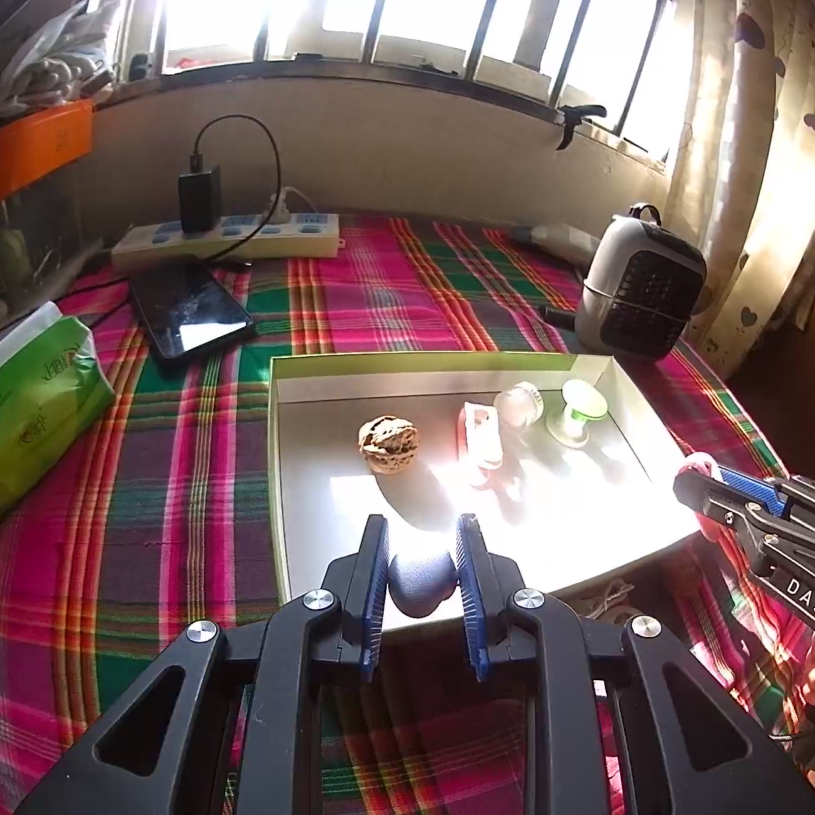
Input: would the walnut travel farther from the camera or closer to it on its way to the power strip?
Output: farther
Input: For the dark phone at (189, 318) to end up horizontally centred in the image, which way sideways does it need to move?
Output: right
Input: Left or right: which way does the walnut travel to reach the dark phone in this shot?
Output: left
